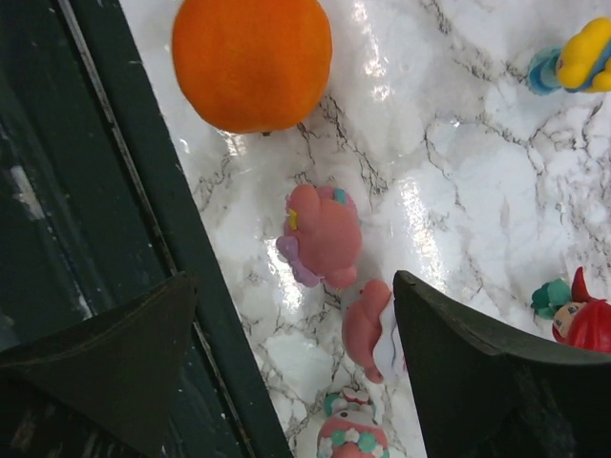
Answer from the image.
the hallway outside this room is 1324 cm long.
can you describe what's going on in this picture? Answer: a dark two-fingered gripper is looking down at a white marble-patterned surface with grey veins. a few small colourful figurines are scattered around, mostly pink and red with a yellow one near the corner, plus a round orange thing at the top. a dark strip or panel runs along the left side.
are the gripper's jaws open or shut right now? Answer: open
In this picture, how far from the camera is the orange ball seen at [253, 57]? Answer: About 5.9 inches.
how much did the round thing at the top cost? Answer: can't tell from the photo
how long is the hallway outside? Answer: the hallway outside is 1324 cm long.
